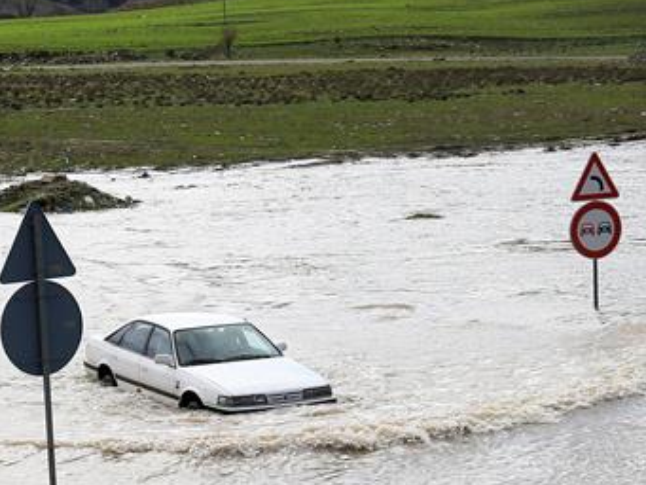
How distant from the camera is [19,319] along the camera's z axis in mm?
12009

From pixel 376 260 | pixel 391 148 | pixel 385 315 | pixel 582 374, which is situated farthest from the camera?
pixel 391 148

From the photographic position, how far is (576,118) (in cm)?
5486

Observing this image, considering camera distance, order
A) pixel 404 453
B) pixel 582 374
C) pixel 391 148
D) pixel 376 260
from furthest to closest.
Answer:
pixel 391 148 > pixel 376 260 > pixel 582 374 > pixel 404 453

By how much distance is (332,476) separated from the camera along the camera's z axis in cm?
1450

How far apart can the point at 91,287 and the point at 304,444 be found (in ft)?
34.2

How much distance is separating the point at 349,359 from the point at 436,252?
28.9ft

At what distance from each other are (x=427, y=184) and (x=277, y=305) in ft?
52.4

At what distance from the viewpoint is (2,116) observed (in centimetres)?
5999

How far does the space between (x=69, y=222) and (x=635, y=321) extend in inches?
600

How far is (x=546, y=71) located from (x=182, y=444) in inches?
2416

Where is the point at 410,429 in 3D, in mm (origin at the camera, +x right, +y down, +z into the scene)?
(873, 1890, 15923)

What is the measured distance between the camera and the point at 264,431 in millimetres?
15882

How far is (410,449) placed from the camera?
1541 cm

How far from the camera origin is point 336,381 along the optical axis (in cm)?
1845

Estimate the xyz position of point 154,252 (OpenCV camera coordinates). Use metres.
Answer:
(-3.12, 0.19, 28.73)

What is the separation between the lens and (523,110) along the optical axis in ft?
188

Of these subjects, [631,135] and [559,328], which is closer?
[559,328]

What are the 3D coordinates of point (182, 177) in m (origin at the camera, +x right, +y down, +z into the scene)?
(-3.80, -1.78, 42.25)

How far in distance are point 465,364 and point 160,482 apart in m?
5.83

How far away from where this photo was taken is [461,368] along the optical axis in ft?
62.2

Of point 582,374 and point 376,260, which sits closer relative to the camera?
point 582,374
